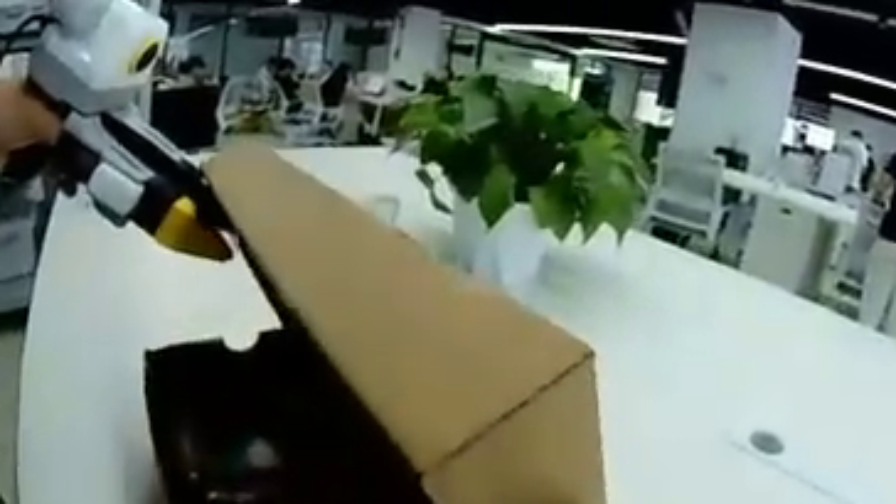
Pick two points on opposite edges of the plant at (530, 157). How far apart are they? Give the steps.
Actual span ≈ 35.4 cm
Opposite edges: (397, 130), (645, 182)
Apparent span = sqrt((645 - 397)^2 + (182 - 130)^2) = 253 px
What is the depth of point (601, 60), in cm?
542.8
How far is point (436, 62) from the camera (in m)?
5.721
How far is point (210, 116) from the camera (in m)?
2.595
